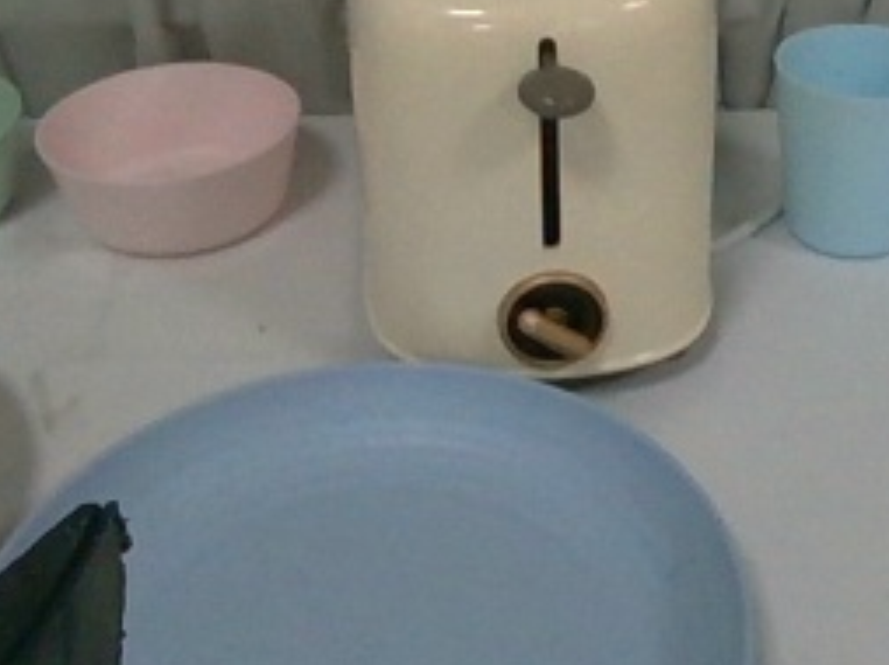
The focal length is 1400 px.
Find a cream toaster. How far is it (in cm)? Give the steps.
Position in the image: (533, 78)
Endpoints: (355, 99), (712, 99)
Size in pixels = 712 − 355 = 357 px
Actual size ≈ 12.5 cm
Distance = focal length × actual size ÷ size in pixels = 1400 × 12.5 ÷ 357 = 49.0 cm
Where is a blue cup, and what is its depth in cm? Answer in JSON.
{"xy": [859, 96], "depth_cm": 57.2}
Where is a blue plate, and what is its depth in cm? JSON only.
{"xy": [439, 635], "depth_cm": 42.7}
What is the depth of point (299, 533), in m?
0.47
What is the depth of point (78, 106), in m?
0.66
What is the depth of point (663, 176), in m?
0.49
